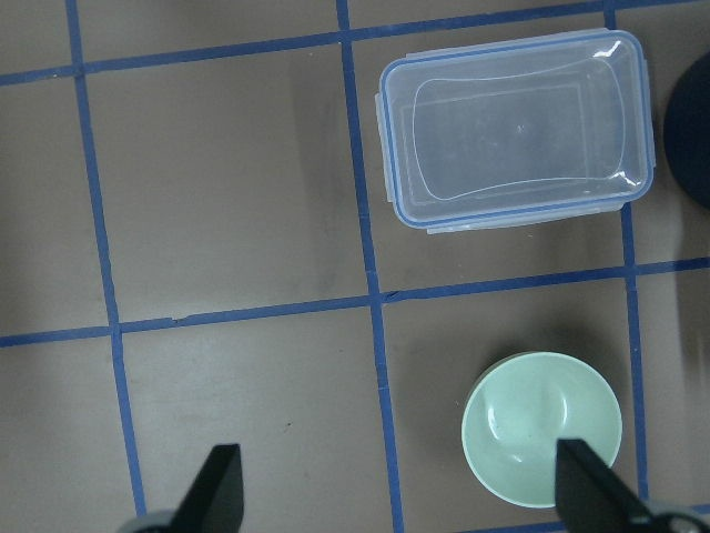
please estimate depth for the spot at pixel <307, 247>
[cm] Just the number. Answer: 47.7
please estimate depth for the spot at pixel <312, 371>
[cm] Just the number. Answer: 48.7
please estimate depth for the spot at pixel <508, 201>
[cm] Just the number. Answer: 39.6
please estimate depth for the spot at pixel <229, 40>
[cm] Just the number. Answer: 46.3
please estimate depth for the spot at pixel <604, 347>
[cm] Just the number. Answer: 48.3
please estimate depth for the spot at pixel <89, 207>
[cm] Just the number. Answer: 47.5
